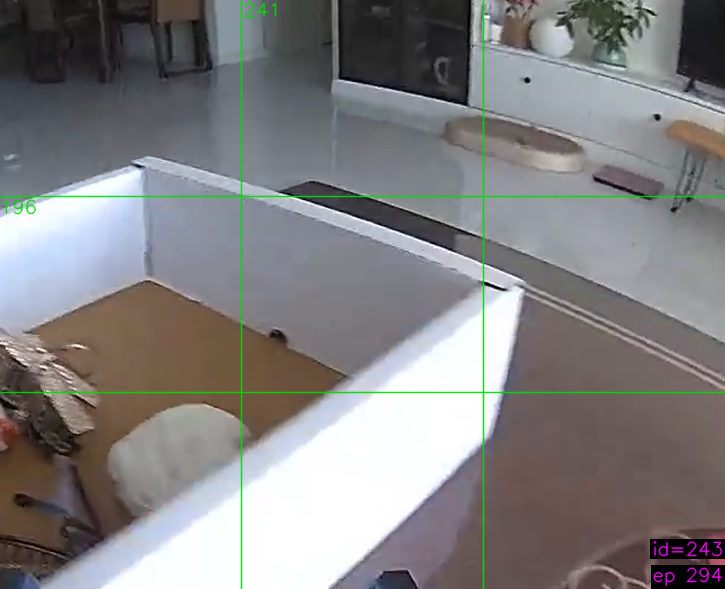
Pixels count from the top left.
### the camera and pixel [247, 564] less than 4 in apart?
No

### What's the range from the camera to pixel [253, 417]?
15.4 in

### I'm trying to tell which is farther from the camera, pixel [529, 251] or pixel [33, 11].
Pixel [33, 11]

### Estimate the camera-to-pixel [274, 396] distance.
16.2 in

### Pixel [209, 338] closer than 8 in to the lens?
No

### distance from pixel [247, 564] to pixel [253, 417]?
6.6 in

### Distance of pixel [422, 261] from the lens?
14.6 in

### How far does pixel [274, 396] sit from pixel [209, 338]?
3.1 in

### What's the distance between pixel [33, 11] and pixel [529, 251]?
152.2 in

